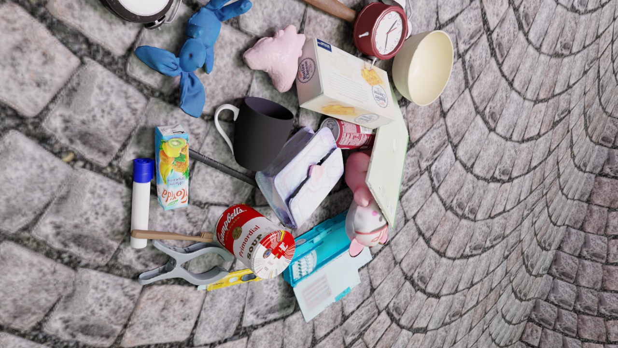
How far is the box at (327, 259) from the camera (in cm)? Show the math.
Opposite edges: (294, 293), (369, 248)
True size across the view: about 19.2 cm
Apparent size = sqrt((369 - 294)^2 + (293 - 248)^2) = 87 px
Focal length: about 440 px
Depth = focal length * true size / apparent size = 440 * 19.2 / 87 = 97.1 cm
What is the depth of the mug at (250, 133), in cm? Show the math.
Opposite edges: (214, 122), (293, 122)
True size across the view: about 12.5 cm
Apparent size = 293 - 214 = 79 px
Depth = focal length * true size / apparent size = 440 * 12.5 / 79 = 69.6 cm
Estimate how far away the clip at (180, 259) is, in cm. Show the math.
Opposite edges: (140, 274), (227, 274)
True size across the view: about 14.4 cm
Apparent size = 227 - 140 = 87 px
Depth = focal length * true size / apparent size = 440 * 14.4 / 87 = 72.8 cm
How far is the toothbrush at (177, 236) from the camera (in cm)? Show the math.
Opposite edges: (130, 235), (213, 237)
True size across the view: about 12.8 cm
Apparent size = sqrt((213 - 130)^2 + (237 - 235)^2) = 83 px
Depth = focal length * true size / apparent size = 440 * 12.8 / 83 = 67.9 cm
